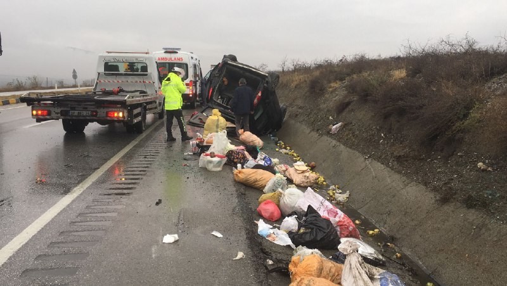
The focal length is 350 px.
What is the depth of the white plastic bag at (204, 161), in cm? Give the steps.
Opposite edges: (205, 152), (201, 167)
Actual size ≈ 28.1 cm
Apparent size = √((205 - 201)² + (167 - 152)²) = 16 px
Distance from the camera = focal length · actual size / apparent size = 350 · 28.1 / 16 = 614.7 cm
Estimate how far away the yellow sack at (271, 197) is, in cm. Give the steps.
Opposite edges: (258, 198), (279, 199)
Actual size ≈ 29.5 cm
Apparent size = √((279 - 258)² + (199 - 198)²) = 21 px
Distance from the camera = focal length · actual size / apparent size = 350 · 29.5 / 21 = 491.7 cm
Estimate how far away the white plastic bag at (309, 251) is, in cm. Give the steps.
Opposite edges: (293, 251), (326, 258)
Actual size ≈ 32.0 cm
Apparent size = √((326 - 293)² + (258 - 251)²) = 34 px
Distance from the camera = focal length · actual size / apparent size = 350 · 32.0 / 34 = 329.4 cm
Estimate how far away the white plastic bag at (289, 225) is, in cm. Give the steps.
Opposite edges: (280, 225), (298, 225)
Actual size ≈ 21.8 cm
Apparent size = 298 - 280 = 18 px
Distance from the camera = focal length · actual size / apparent size = 350 · 21.8 / 18 = 423.9 cm
